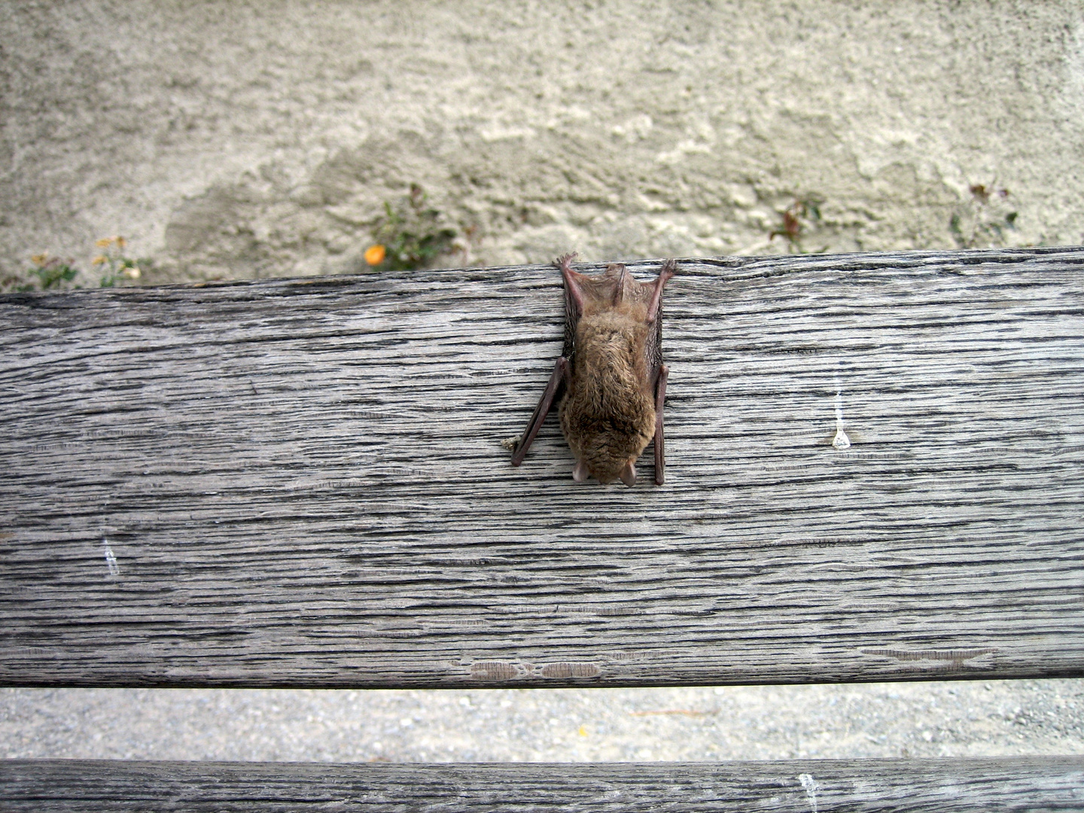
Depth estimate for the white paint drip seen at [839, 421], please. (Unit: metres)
Close to 0.183 meters.
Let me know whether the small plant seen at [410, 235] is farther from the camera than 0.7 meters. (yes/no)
No
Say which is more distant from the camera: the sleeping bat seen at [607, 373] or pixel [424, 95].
That's pixel [424, 95].
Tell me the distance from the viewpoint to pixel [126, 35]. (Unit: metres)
That's 0.444 meters.
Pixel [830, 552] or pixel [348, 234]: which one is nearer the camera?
Pixel [830, 552].
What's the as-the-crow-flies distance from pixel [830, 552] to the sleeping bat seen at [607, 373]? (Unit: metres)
Roughly 0.065 meters in a straight line.
